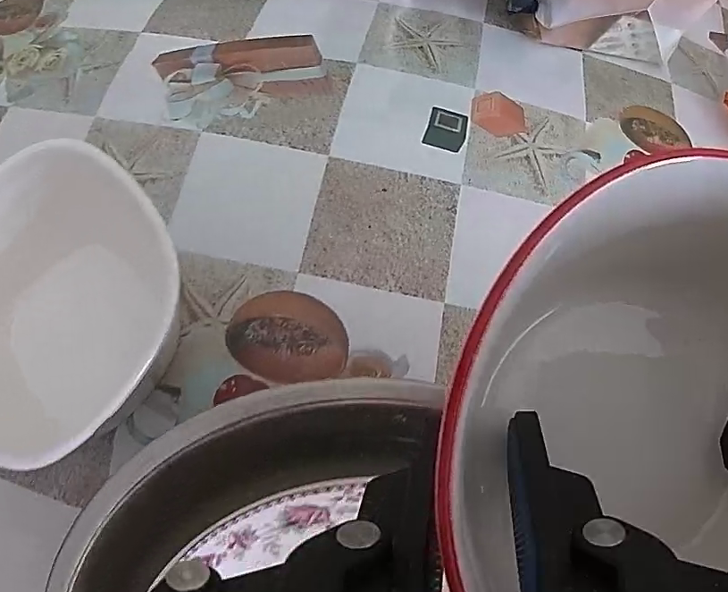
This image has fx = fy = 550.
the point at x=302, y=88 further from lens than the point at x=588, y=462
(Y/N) Y
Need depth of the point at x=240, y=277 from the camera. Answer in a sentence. From the viewpoint of this photo, the point at x=240, y=277 is 238 millimeters away.
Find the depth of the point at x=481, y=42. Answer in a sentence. In camera coordinates, the point at x=481, y=42 has a depth of 295 millimeters.
